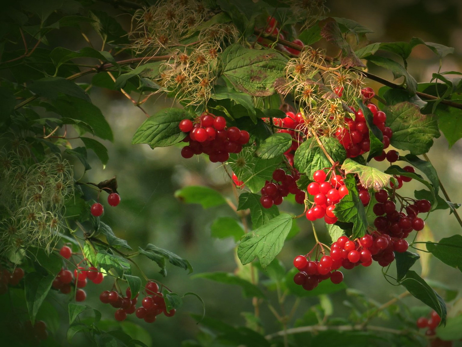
How far does the drooping berry bunch seen at x=130, y=304 lie from the point of view of this shot? (Unit: cm) Format: JSON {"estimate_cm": 43.0}
How far does the surface at x=332, y=34 lie from the point of view of this shot? (Unit: cm) Format: JSON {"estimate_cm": 33.9}
How far does the surface at x=431, y=124 lie from the point of view of this shot? (Unit: cm) Format: JSON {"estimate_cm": 35.3}
How far does the surface at x=387, y=218 lie from the point of view of this shot? (Unit: cm) Format: JSON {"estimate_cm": 35.0}
How far does the surface at x=419, y=122 lie from the point of view of this shot? (Unit: cm) Format: JSON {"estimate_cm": 35.5}
Estimate the true distance between the drooping berry bunch seen at x=130, y=304 and the surface at x=431, y=124. (Unit: cm) Format: JSON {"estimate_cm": 25.4}
